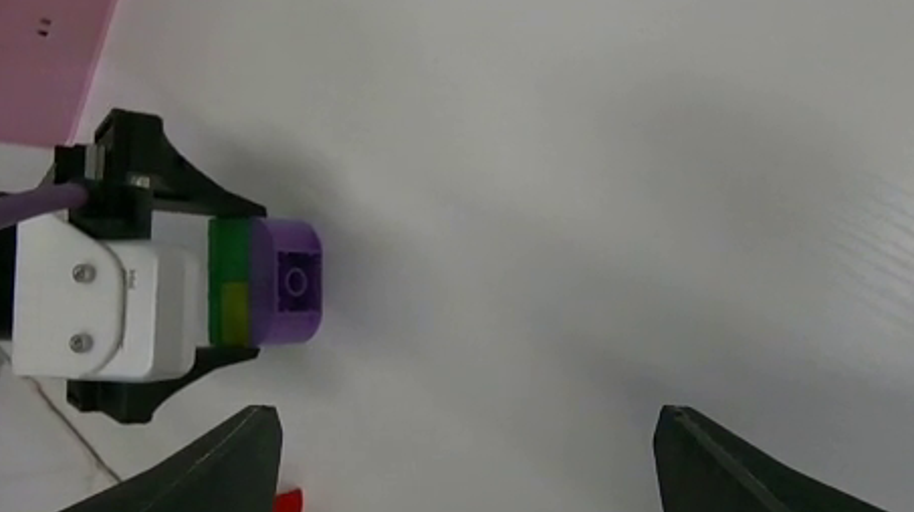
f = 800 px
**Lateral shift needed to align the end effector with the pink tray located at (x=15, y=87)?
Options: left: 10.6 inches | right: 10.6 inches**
left: 10.6 inches

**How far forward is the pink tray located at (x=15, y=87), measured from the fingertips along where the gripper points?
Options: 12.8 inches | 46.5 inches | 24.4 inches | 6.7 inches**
12.8 inches

